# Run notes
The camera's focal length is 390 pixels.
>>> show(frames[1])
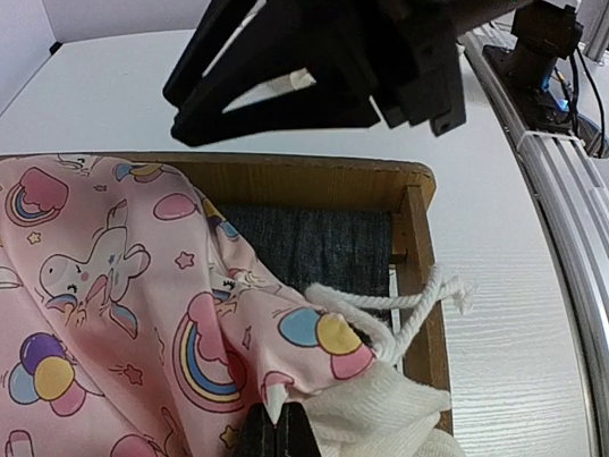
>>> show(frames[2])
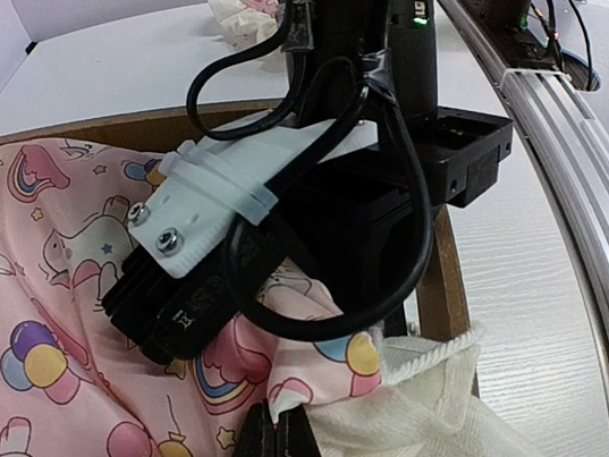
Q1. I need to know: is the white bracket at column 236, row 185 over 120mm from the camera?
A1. nope

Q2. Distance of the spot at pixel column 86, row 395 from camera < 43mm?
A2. nope

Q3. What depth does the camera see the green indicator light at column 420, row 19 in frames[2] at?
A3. 110mm

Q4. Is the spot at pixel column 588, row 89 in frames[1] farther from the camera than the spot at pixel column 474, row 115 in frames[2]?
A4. yep

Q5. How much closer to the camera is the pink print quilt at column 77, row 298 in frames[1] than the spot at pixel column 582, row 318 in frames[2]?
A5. 110mm

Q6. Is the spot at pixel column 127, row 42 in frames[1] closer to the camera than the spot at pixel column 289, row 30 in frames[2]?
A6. nope

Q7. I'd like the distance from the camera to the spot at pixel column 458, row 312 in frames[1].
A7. 287mm

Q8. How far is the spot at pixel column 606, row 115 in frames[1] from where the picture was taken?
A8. 455mm

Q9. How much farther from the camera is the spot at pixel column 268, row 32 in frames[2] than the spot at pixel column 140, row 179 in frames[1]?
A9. 249mm

